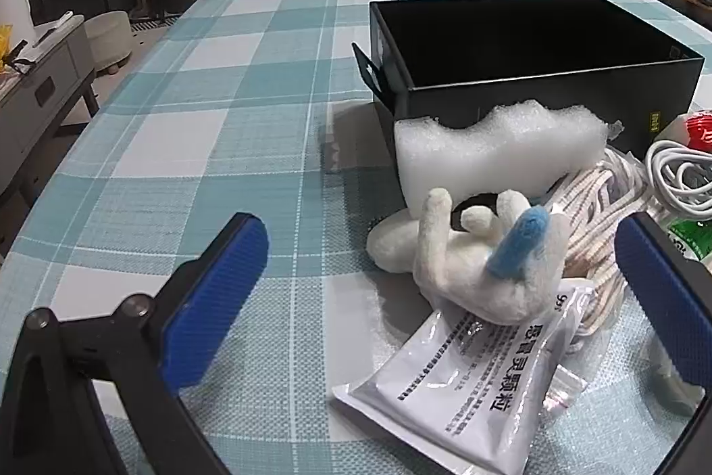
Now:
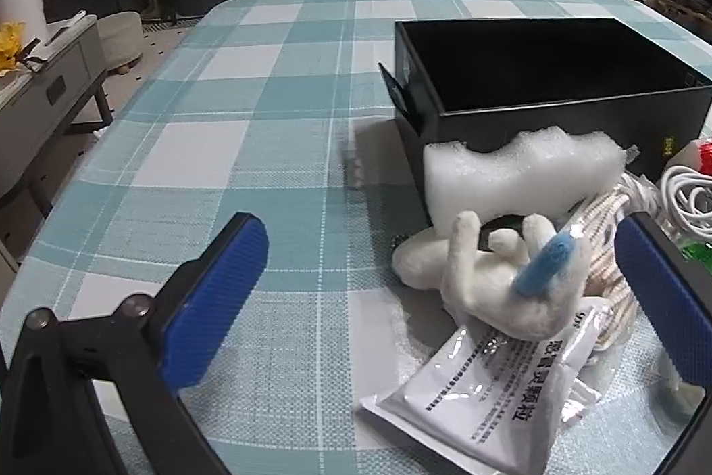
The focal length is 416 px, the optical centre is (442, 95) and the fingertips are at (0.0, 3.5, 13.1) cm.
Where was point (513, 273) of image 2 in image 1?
[488, 253]
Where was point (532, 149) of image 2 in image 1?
[508, 124]
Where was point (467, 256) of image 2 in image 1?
[438, 236]
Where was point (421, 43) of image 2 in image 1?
[393, 21]
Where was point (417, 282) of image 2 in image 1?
[392, 265]
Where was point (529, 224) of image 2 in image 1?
[504, 201]
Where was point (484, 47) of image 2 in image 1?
[461, 25]
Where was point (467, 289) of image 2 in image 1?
[439, 270]
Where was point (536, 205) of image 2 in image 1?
[512, 182]
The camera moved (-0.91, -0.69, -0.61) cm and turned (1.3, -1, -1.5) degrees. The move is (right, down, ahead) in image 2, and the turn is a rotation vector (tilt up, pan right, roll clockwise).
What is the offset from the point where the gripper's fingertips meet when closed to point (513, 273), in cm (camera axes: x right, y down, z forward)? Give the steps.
Same point in image 1: (488, 253)
Lens distortion: too large to triangulate
Depth ≈ 13.6 cm
Right of the camera ≈ 2.5 cm
Down from the camera ≈ 6.3 cm
From the fingertips = (right, down, depth) − fingertips = (2.5, 6.3, 13.6) − (0.0, 3.5, 13.1) = (2.5, 2.8, 0.5) cm
Between the fingers? no
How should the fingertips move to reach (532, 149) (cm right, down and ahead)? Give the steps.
Same point in image 1: (508, 124)
Lens distortion: too large to triangulate
Depth ≈ 17.2 cm
Right of the camera = (x − centre x) × depth / focal length = (532 − 442) × 17.2 / 416 = 3.7 cm
Down from the camera = (y − centre y) × depth / focal length = (149 − 95) × 17.2 / 416 = 2.2 cm
From the fingertips = (right, down, depth) − fingertips = (3.7, 2.2, 17.2) − (0.0, 3.5, 13.1) = (3.7, -1.3, 4.1) cm
Between the fingers? no
